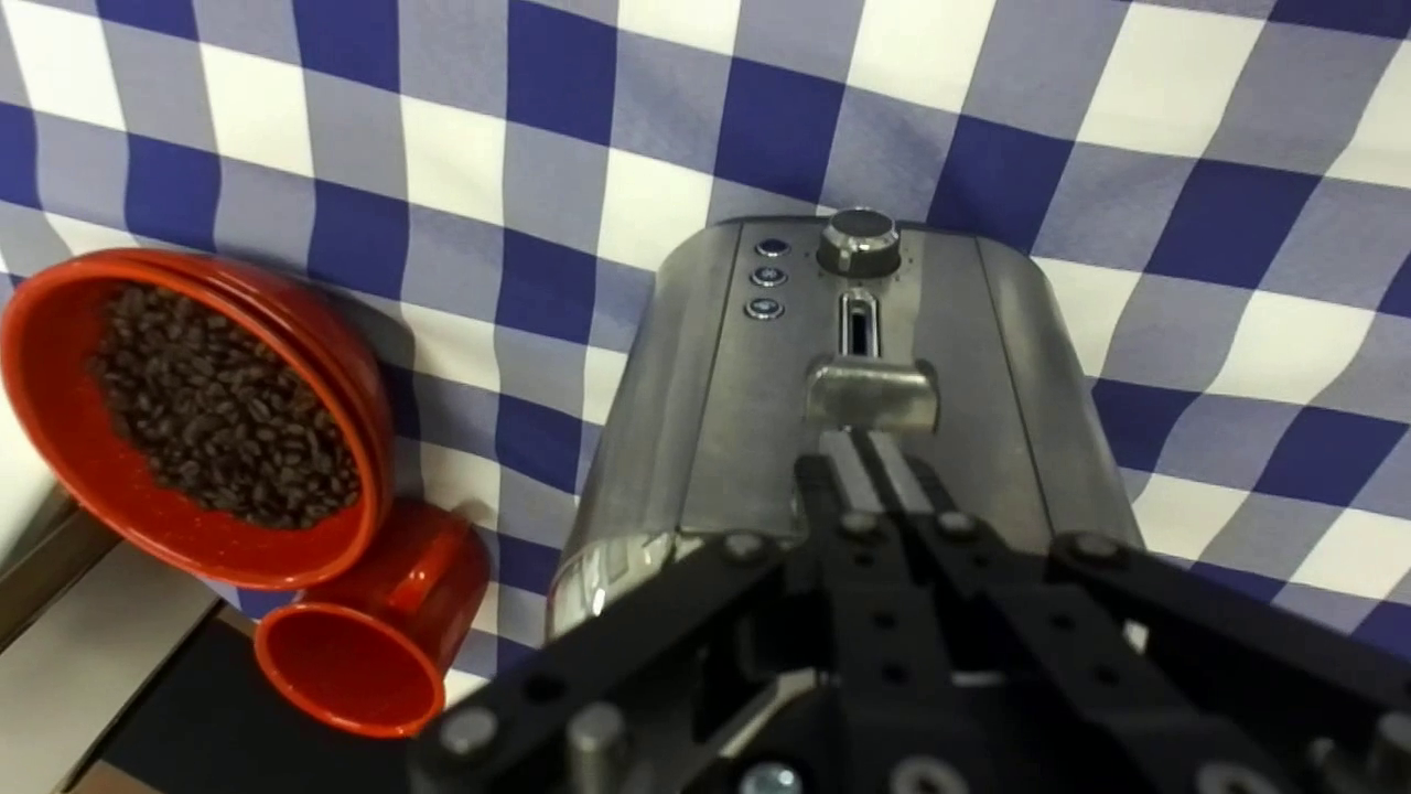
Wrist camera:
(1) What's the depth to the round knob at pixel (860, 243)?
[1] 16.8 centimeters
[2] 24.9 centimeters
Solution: 2
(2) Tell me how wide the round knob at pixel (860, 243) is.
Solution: 2.4 centimeters.
